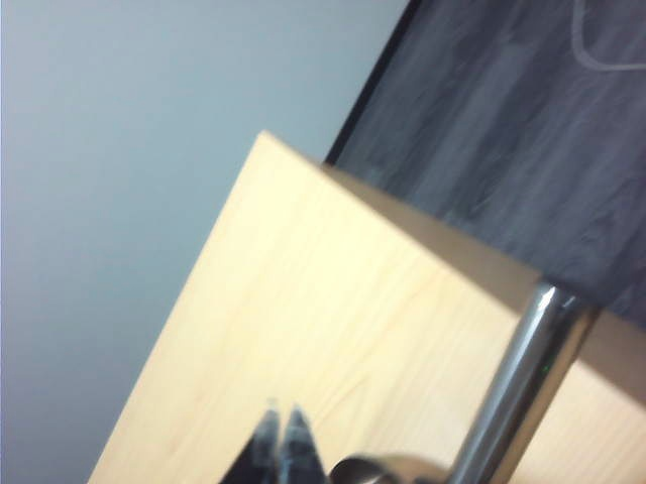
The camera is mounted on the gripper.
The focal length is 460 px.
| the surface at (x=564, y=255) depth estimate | 104.3 centimeters |
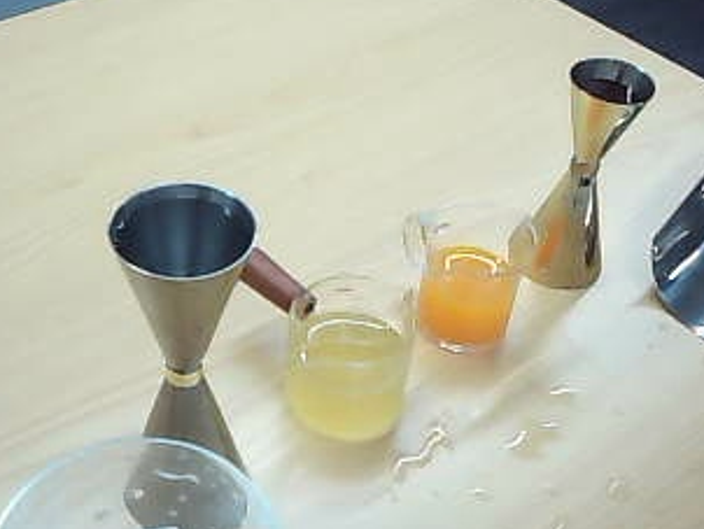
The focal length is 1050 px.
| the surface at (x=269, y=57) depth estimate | 76.0 centimeters |
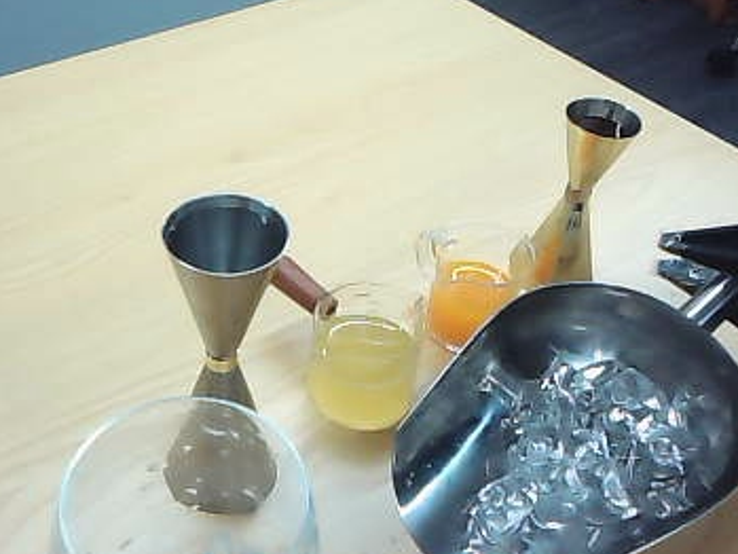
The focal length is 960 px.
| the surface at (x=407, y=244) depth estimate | 64.9 centimeters |
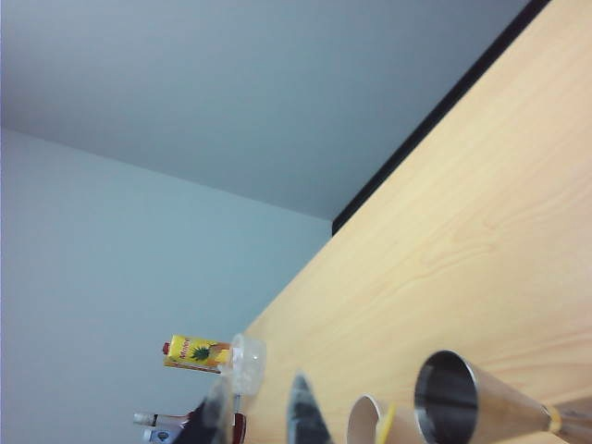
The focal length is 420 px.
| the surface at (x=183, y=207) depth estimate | 266.2 centimeters |
